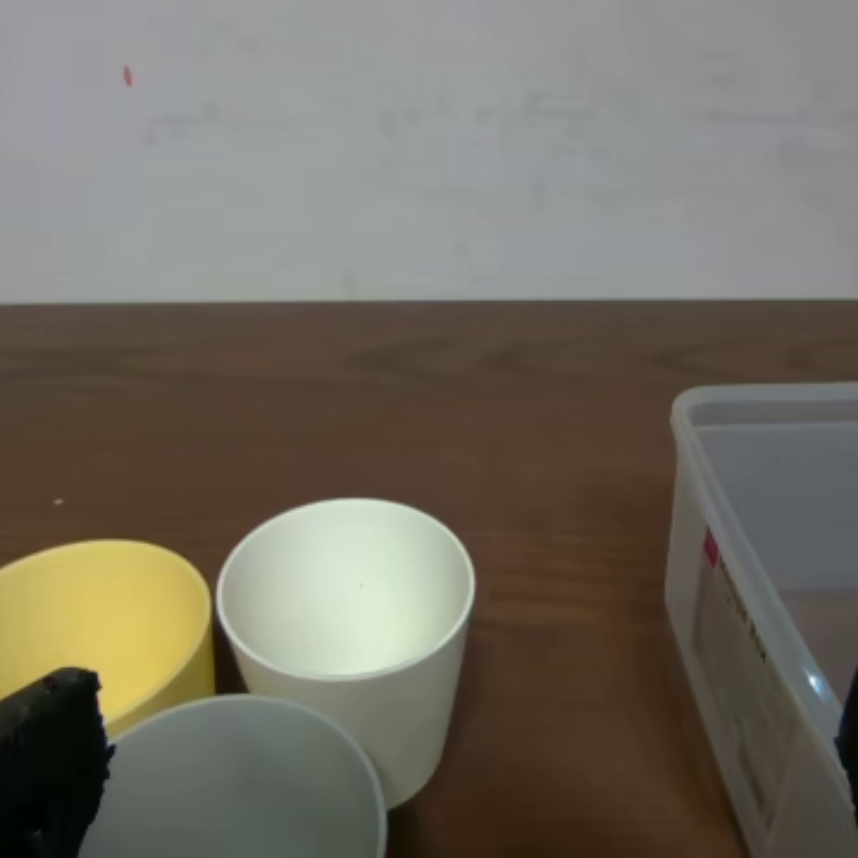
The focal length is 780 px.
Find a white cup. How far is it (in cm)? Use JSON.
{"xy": [344, 599], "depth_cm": 27.8}
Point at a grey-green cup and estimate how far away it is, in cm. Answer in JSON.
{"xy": [244, 782], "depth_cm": 20.3}
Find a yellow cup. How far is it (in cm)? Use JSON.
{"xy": [96, 606], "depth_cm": 25.2}
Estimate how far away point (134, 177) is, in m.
0.553
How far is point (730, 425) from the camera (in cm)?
30.3
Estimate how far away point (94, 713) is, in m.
0.094
